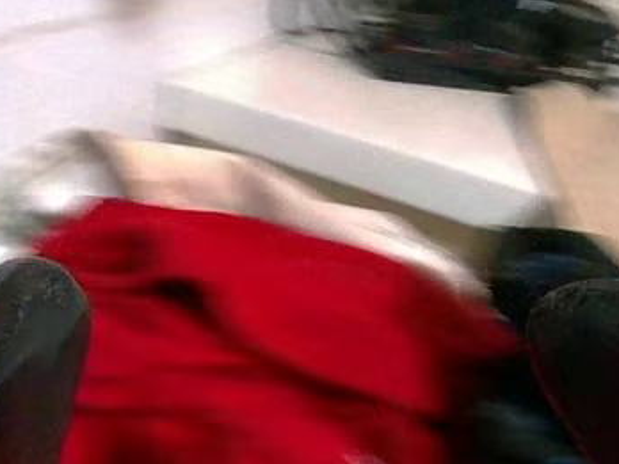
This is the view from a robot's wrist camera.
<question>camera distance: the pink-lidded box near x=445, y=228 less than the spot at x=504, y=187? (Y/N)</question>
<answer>This photo doesn't show any pink-lidded box.</answer>
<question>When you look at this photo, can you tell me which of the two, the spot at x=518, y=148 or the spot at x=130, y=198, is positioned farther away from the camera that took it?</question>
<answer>the spot at x=518, y=148</answer>
